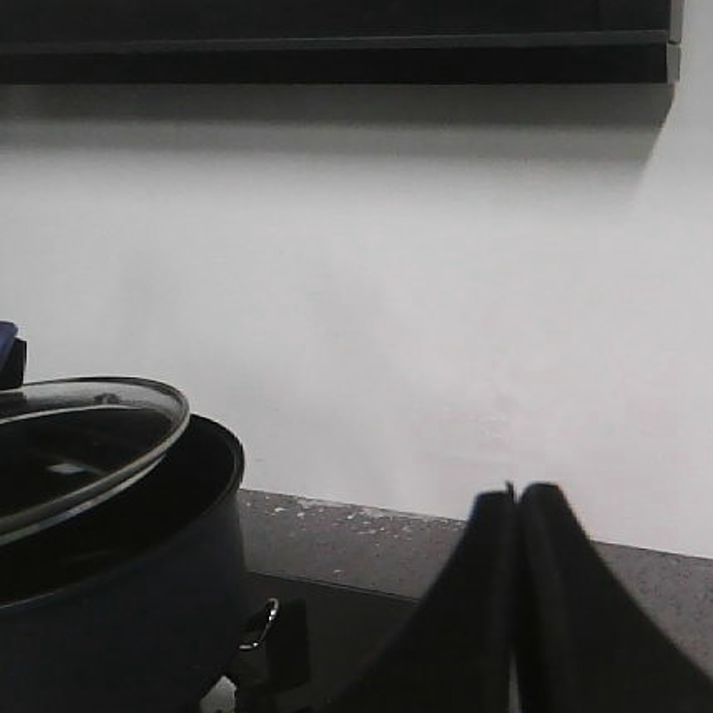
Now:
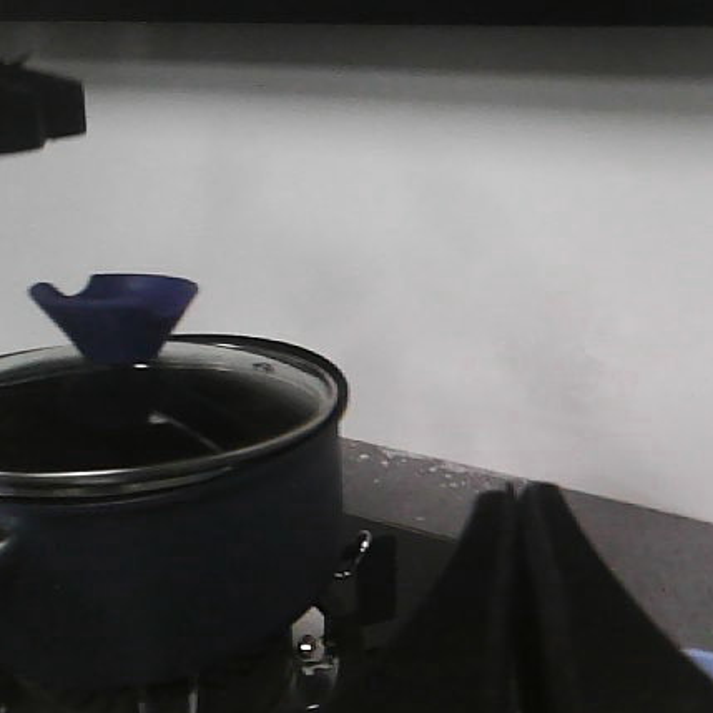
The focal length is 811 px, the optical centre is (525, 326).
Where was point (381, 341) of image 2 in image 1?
[290, 392]
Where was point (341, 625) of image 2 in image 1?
[252, 696]
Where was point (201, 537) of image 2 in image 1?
[99, 627]
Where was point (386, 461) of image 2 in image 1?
[302, 512]
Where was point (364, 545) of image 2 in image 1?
[272, 614]
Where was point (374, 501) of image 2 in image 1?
[291, 556]
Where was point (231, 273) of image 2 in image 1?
[129, 332]
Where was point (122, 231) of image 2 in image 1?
[9, 296]
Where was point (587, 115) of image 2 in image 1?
[479, 160]
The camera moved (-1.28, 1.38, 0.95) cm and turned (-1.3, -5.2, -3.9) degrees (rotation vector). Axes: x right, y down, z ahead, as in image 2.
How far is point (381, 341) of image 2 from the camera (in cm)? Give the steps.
In image 1: (290, 392)
Lens distortion: small
Without the rotation = (290, 392) rotated by (1.3, 5.2, 3.9) degrees = (365, 359)
Disparity in y = 359 - 341 = 18 px
Pixels from centre = 359 - 326 = 33 px
Depth = (focal length * move down - pixels from centre * move ahead) / disparity = (811 * 1.38 - 33 * 0.95) / 18 = (1119.18 - 31.35) / 18 = 1087.83 / 18 = 60.4 cm
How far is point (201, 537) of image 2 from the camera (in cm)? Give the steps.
In image 1: (99, 627)
Lens distortion: small
Without the rotation = (99, 627) rotated by (1.3, 5.2, 3.9) degrees = (174, 568)
Disparity in y = 568 - 537 = 31 px
Pixels from centre = 568 - 326 = 242 px
Depth = (focal length * move down - pixels from centre * move ahead) / disparity = (811 * 1.38 - 242 * 0.95) / 31 = (1119.18 - 229.9) / 31 = 889.28 / 31 = 28.7 cm
